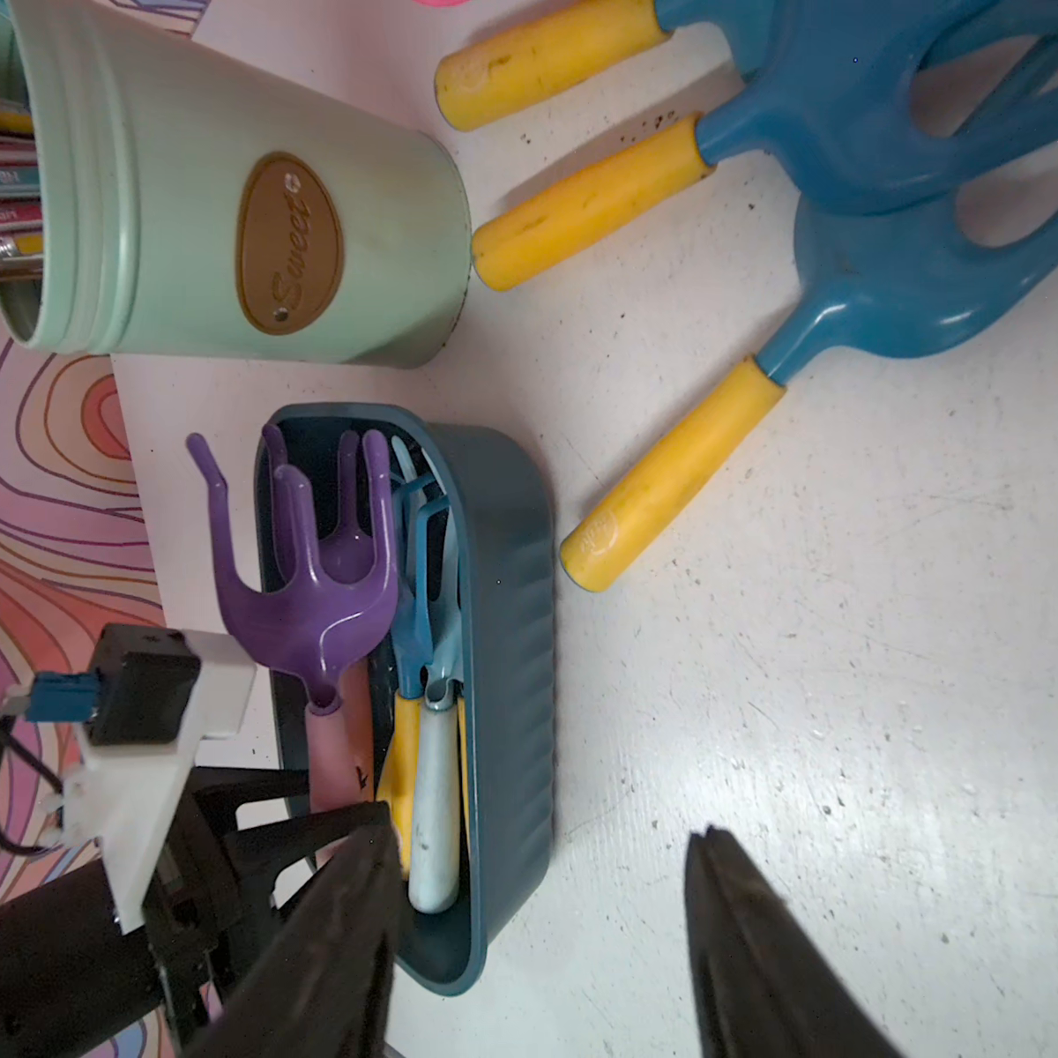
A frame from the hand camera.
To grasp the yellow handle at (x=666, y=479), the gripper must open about 2.2 centimetres.
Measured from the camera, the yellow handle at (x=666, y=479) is 20.8 centimetres away.
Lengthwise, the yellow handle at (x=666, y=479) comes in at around 9.8 centimetres.
